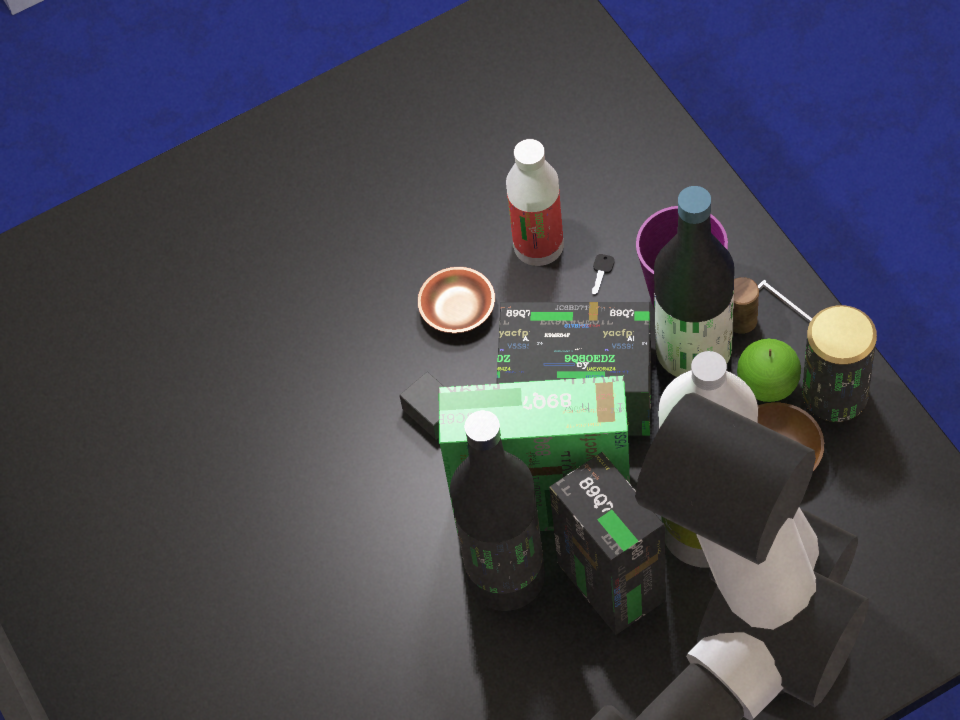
* **depth at the bottle at (534,206) (feet):** 8
* **lens-to-box at (580,347) distance (feet):** 7
* **the spot at (597,562) depth (feet):** 7
* **the hex key at (784,300) depth (feet):** 8
* **Euclidean distance the bottle at (534,206) to the hex key at (784,300) (feet):** 1
